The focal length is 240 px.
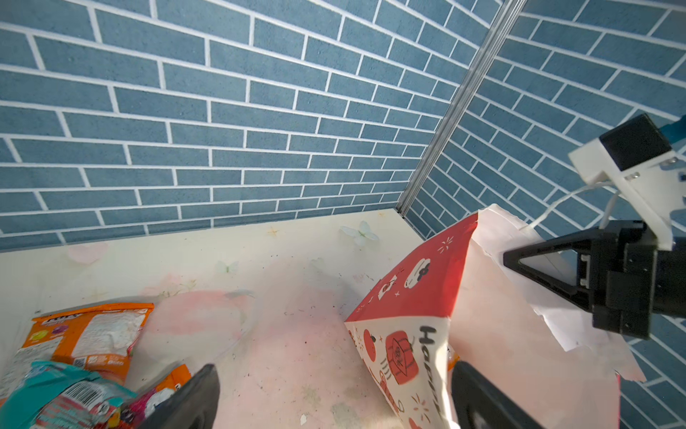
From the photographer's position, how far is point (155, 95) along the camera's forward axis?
1.215 feet

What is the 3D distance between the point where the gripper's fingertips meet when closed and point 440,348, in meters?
0.078

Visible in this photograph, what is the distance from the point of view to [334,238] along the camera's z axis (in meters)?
0.646

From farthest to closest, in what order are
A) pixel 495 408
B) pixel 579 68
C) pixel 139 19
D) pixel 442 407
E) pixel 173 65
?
1. pixel 579 68
2. pixel 173 65
3. pixel 139 19
4. pixel 442 407
5. pixel 495 408

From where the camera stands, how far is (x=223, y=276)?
1.541ft

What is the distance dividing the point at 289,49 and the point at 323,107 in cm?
12.1

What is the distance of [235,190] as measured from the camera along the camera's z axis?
1.777 feet

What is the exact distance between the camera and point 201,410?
0.258 ft

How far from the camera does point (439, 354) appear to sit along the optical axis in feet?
0.457

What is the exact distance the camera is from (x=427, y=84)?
0.609 metres

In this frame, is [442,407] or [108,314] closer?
[442,407]

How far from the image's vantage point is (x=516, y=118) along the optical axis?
0.593 metres

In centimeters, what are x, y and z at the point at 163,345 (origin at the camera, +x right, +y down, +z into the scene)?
(-25.5, 15.4, 36.0)

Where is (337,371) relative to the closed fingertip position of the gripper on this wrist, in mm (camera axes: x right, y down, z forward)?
(8, 166, 313)

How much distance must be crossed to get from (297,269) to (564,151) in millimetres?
636

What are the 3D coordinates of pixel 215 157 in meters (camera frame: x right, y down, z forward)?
(-0.234, -0.142, 0.473)

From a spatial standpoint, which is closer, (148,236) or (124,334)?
(124,334)

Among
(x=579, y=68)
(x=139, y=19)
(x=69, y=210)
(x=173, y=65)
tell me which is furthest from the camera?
(x=579, y=68)

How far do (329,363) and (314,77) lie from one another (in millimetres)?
494

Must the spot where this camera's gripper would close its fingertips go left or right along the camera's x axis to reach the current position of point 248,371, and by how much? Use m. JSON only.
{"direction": "left", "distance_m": 0.130}

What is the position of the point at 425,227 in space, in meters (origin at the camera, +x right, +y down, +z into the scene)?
(0.327, -0.022, 0.853)

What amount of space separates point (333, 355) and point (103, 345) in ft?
1.058

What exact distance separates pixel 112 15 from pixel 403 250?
2.277 ft

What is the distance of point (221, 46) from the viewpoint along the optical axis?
0.370 m

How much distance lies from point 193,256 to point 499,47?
85.4 cm

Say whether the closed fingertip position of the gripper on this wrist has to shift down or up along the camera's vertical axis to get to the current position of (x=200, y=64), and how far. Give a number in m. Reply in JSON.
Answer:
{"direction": "up", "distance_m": 0.296}
